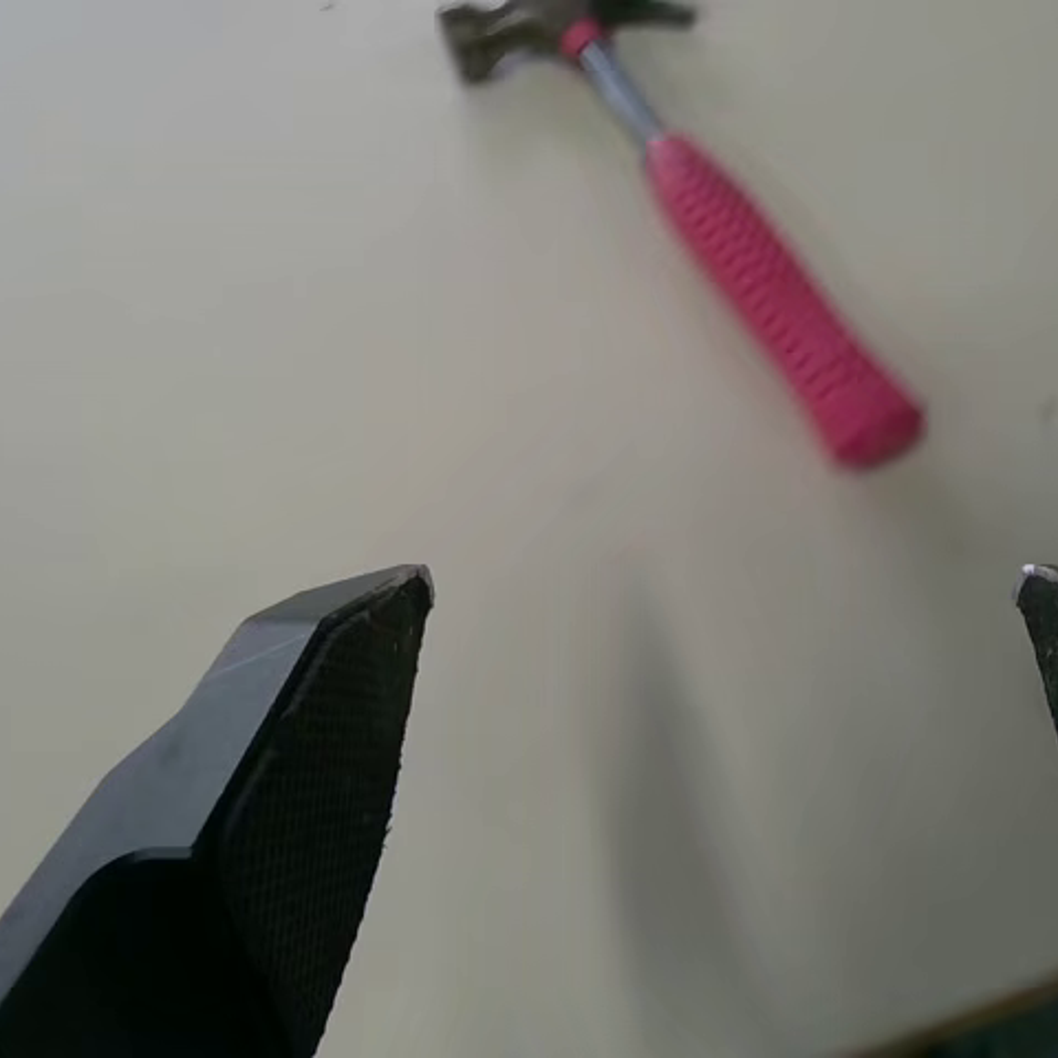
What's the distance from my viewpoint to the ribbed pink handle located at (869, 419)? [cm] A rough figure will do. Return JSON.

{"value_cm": 17}

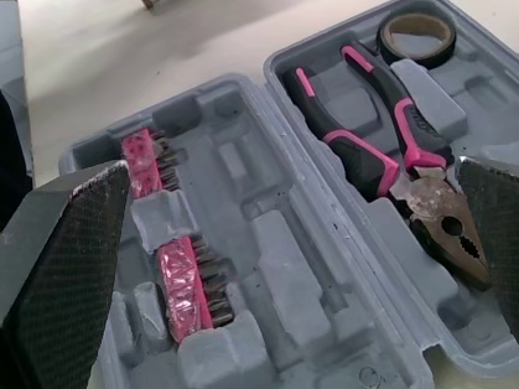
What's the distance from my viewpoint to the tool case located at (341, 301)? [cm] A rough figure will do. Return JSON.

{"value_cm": 20}

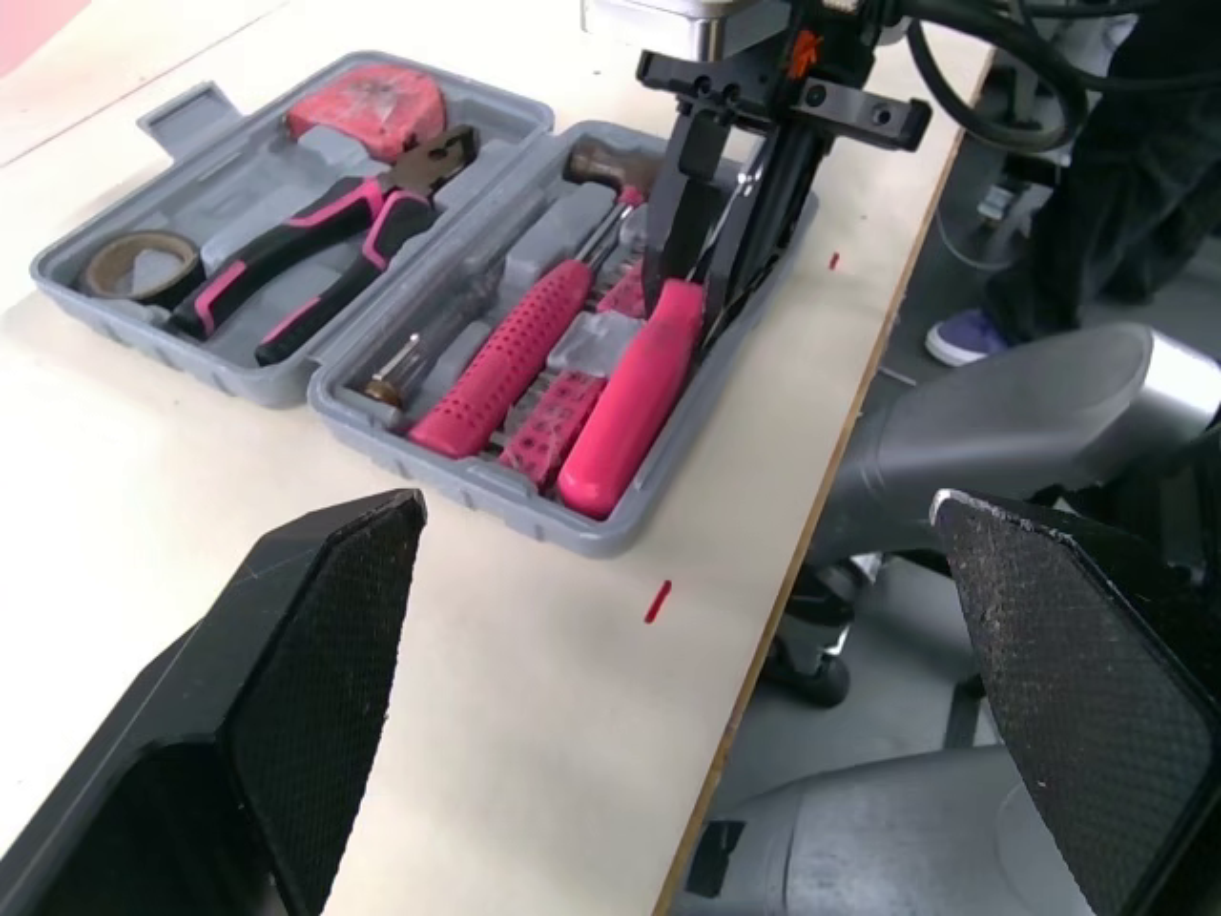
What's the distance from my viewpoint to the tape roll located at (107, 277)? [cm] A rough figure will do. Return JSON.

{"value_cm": 28}

